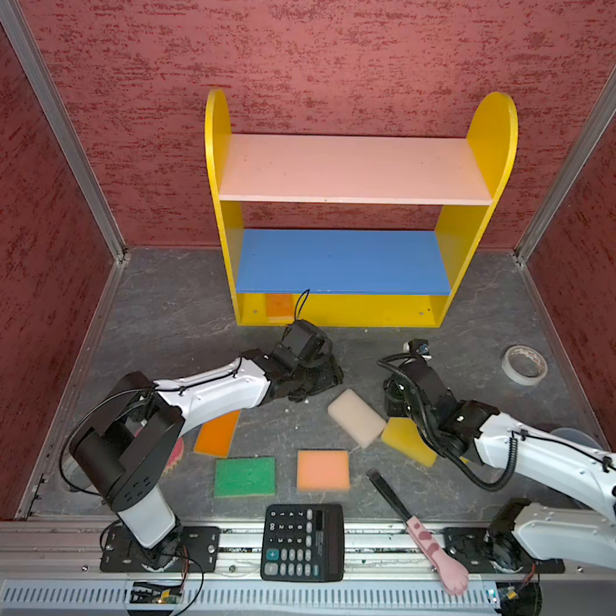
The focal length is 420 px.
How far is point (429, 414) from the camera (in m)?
0.65
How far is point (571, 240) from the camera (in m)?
1.07
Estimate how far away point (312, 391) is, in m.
0.81
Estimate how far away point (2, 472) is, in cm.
79.2
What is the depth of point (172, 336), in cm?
105.3
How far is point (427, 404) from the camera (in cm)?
65.5
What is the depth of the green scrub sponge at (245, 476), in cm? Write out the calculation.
Endpoints: (213, 476), (277, 476)
True size ~ 12.3 cm
Size in pixels = 277 - 213 = 64 px
Depth = focal length * true size / size in pixels = 420 * 12.3 / 64 = 80.7 cm
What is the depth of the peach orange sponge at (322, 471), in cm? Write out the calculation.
Endpoints: (295, 471), (350, 471)
True size ~ 10.7 cm
Size in pixels = 350 - 295 = 55 px
Depth = focal length * true size / size in pixels = 420 * 10.7 / 55 = 81.7 cm
